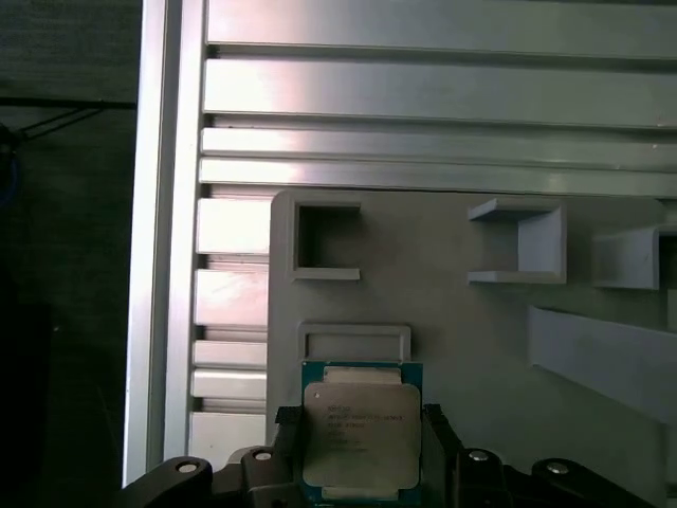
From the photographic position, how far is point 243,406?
9.23 inches

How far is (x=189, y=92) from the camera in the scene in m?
0.238

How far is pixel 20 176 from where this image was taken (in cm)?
109.9

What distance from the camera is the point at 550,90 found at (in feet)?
0.777

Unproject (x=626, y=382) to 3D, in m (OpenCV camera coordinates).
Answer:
(0.107, 0.046, 0.153)

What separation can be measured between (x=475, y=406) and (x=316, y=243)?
123 mm

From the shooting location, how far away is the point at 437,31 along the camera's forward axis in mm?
238

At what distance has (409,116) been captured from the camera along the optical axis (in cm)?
23.7

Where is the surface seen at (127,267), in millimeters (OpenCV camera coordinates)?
(-544, 23, 1087)

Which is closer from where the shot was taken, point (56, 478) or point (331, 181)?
point (331, 181)

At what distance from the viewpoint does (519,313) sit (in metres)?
0.227

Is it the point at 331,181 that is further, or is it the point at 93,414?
the point at 93,414

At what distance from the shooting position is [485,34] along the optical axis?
23.8 cm

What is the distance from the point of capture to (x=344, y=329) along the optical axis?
8.50 inches

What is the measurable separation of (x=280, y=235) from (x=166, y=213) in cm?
6.9

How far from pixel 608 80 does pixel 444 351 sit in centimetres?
18.0

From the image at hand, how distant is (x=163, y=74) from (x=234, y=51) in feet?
0.139

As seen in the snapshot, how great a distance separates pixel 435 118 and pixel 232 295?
152 millimetres

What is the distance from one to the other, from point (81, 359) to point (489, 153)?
116.4 centimetres

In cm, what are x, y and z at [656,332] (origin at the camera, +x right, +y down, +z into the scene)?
(10.6, 2.5, 13.8)

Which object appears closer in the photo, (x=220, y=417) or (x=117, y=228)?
(x=220, y=417)
